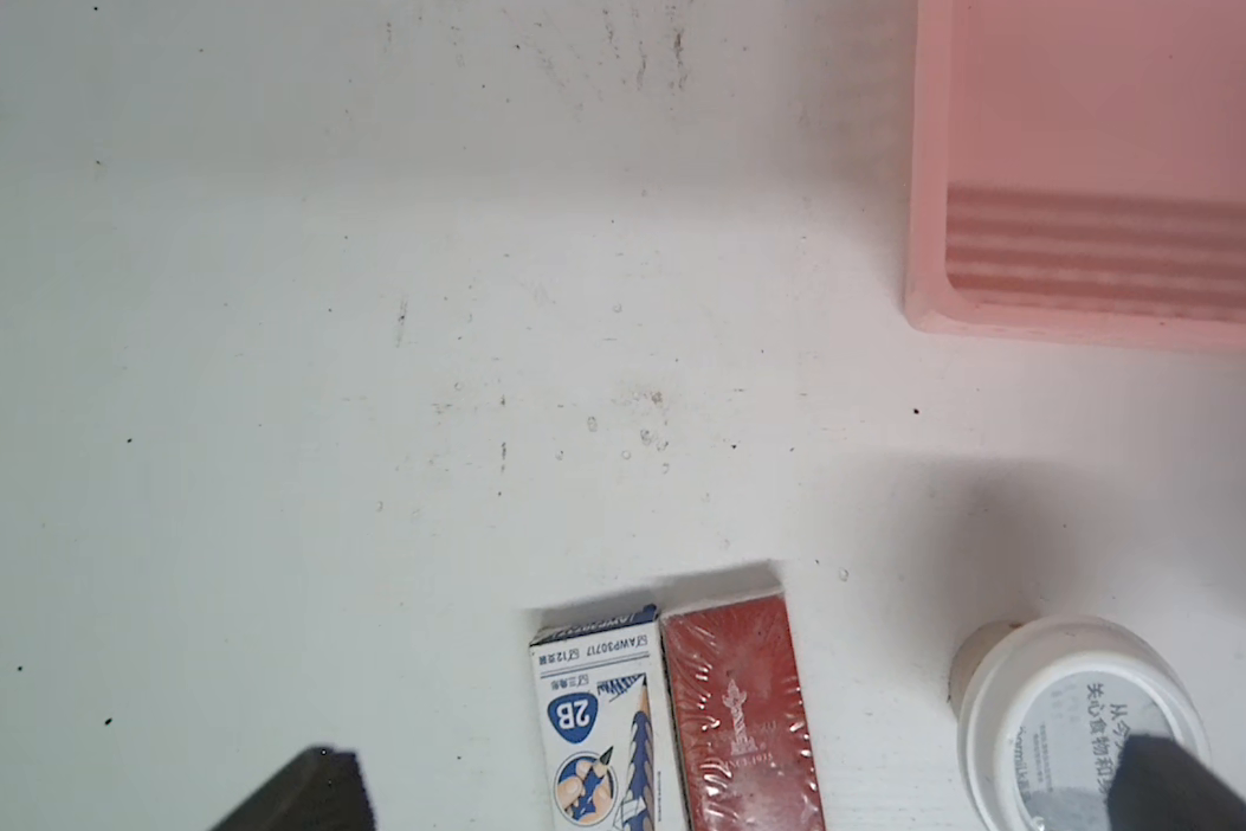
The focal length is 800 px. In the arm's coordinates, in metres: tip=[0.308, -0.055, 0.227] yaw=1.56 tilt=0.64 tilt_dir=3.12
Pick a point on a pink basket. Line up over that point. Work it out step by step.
Pink basket: at (1233, 148)
Spot straight below the gripper: (741, 567)
Error right in the picture ≈ 0.204 m
Error up in the picture ≈ 0.157 m
Picture right, in the arm's axes = (cos(yaw), sin(yaw)) = (cos(1.56), sin(1.56)) = (0.011, 1.000)
Picture up, in the arm's axes = (-sin(yaw), cos(yaw)) = (-1.000, 0.011)
Move = error right * picture right + error up * picture up = 0.204 * (0.011, 1.000) + 0.157 * (-1.000, 0.011) = (-0.155, 0.206) m
Target = tip + move = (0.308, -0.055) + (-0.155, 0.206) = (0.153, 0.151) m
Distance to move = sqrt((-0.155)^2 + 0.206^2) = 0.258 m
Lined up before the move (within 0.02 m)? 0.258 >= 0.02, so no
